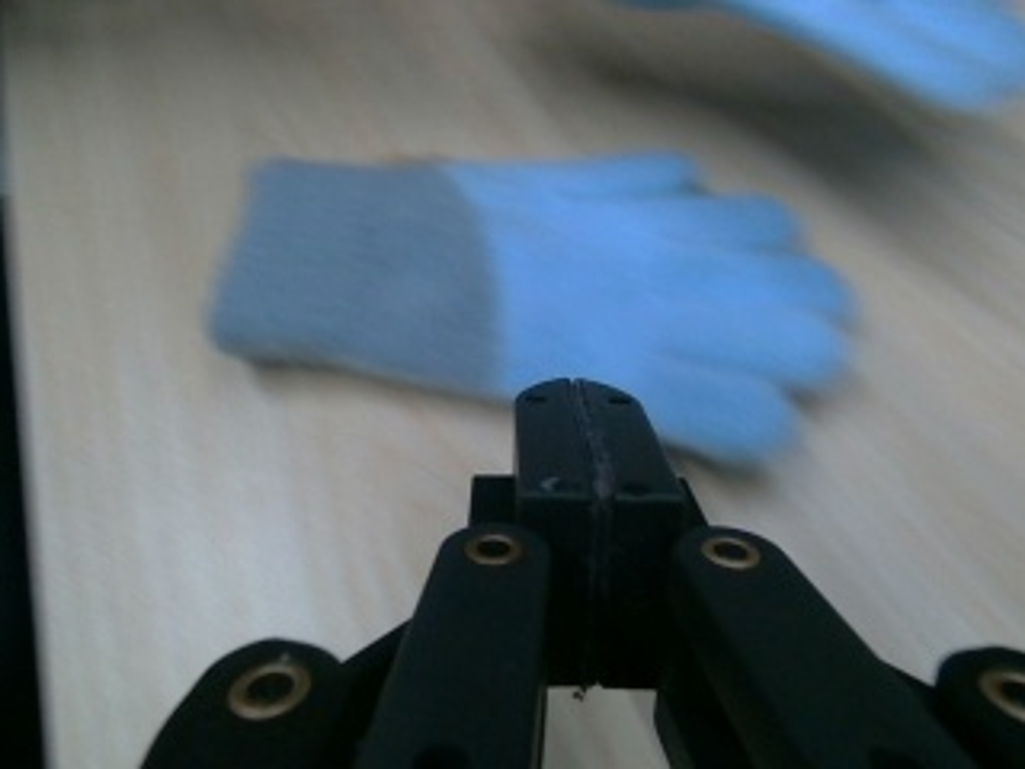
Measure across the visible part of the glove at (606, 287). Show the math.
Real span ≈ 14.2 cm
Edge pixels: (249, 211), (844, 339)
Apparent span = √((844 − 249)² + (339 − 211)²) = 609 px
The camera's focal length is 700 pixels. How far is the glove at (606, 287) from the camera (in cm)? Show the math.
Depth = focal length × real span ÷ apparent span = 700 × 14.2 ÷ 609 = 16.3 cm
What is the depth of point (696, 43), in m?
0.203
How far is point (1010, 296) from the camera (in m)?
0.146
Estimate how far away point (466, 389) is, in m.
0.145
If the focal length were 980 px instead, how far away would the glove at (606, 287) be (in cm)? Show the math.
Depth = focal length × real span ÷ apparent span = 980 × 14.2 ÷ 609 = 22.9 cm
